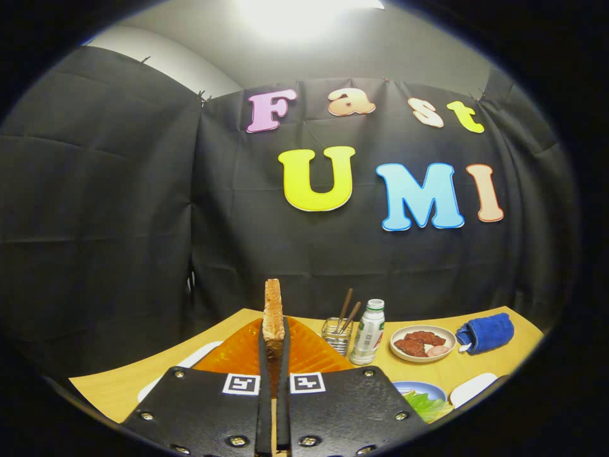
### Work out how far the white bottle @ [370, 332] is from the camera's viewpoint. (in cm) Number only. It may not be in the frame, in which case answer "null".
37.9

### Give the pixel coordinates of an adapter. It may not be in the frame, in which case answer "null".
null

